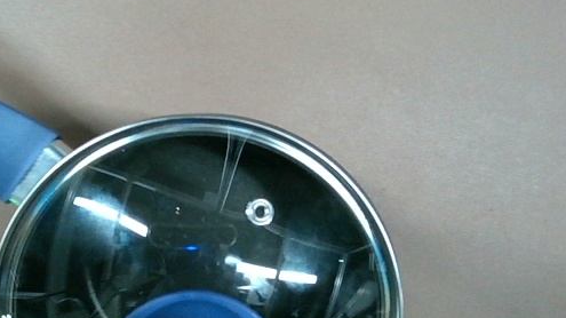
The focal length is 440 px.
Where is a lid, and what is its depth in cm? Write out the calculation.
Location: (225, 206)
Endpoints: (0, 251), (396, 267)
Size in the image = √((396 - 0)² + (267 - 251)²) = 396 px
Actual size ≈ 16.0 cm
Depth = focal length × actual size / size in the image = 440 × 16.0 / 396 = 17.8 cm
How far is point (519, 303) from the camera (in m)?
0.280
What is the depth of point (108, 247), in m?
0.190
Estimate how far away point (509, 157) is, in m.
0.267
